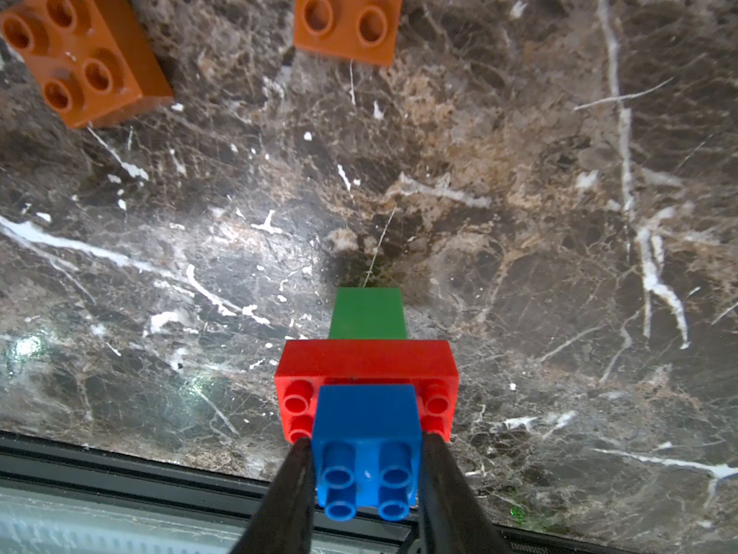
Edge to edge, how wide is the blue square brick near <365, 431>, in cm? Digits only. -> 3.0
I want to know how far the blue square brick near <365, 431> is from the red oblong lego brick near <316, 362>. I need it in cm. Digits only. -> 3.1
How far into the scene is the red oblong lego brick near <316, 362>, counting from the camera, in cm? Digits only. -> 10.9
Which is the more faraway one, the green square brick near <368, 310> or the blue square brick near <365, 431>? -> green square brick
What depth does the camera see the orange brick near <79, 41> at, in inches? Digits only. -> 3.8
